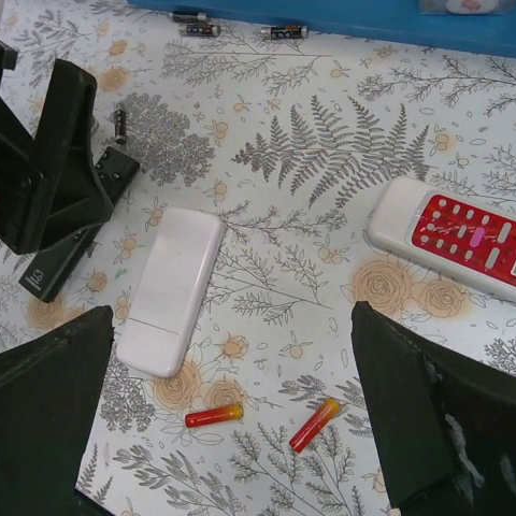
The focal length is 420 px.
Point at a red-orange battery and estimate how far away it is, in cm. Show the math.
Pixel: (229, 413)
Edges: (185, 421), (243, 410)
Size in the image = sqrt((243 - 185)^2 + (421 - 410)^2) = 59 px
Physical size ≈ 4.4 cm
Depth = focal length * physical size / size in the image = 420 * 4.4 / 59 = 31.3 cm
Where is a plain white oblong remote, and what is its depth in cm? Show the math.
Pixel: (153, 343)
Edges: (144, 371), (196, 210)
Size in the image = sqrt((196 - 144)^2 + (371 - 210)^2) = 169 px
Physical size ≈ 13.2 cm
Depth = focal length * physical size / size in the image = 420 * 13.2 / 169 = 32.8 cm
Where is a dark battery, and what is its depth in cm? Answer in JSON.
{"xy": [291, 31], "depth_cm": 37.3}
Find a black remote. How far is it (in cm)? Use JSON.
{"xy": [53, 266], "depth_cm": 37.4}
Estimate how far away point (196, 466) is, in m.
0.310
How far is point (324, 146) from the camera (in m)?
0.345
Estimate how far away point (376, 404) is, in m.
0.124
